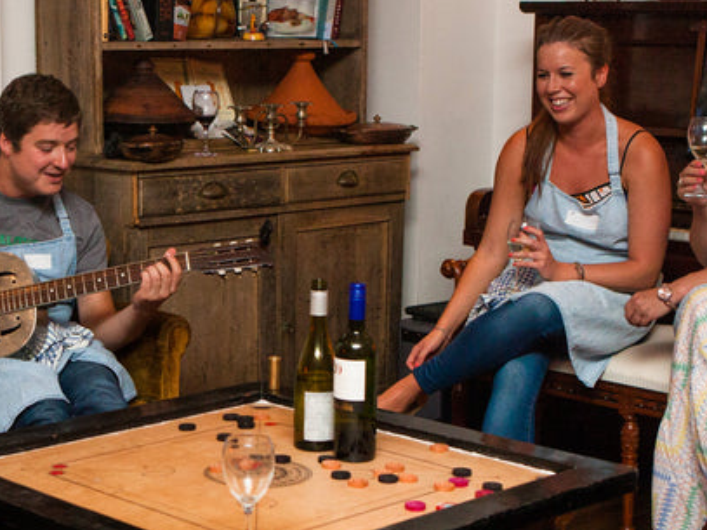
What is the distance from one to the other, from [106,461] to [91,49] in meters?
1.76

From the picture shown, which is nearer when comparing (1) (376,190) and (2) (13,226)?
(2) (13,226)

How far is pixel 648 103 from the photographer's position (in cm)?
444

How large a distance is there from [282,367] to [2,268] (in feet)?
3.93

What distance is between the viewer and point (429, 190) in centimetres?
510

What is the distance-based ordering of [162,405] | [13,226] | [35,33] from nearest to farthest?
[162,405]
[13,226]
[35,33]

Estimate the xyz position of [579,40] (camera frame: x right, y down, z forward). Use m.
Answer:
(0.54, -0.54, 3.71)

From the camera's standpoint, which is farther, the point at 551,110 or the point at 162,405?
the point at 551,110

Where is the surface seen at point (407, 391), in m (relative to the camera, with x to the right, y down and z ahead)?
(0.13, 0.31, 3.65)

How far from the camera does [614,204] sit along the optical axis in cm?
376

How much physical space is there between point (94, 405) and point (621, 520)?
144 centimetres

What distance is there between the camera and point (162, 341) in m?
3.51

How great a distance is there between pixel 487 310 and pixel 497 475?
133 cm

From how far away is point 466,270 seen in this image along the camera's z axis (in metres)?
3.93

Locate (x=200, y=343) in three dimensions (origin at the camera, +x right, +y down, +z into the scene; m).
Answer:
(-0.42, 0.22, 4.10)

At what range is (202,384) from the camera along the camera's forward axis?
4.14m

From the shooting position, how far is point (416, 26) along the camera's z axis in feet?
16.3

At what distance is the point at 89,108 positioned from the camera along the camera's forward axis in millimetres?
4037

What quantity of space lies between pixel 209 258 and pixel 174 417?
1.54ft

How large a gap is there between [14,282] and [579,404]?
179cm

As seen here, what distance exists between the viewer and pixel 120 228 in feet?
12.9

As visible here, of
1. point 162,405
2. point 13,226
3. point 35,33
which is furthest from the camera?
point 35,33

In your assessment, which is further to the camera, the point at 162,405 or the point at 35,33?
the point at 35,33
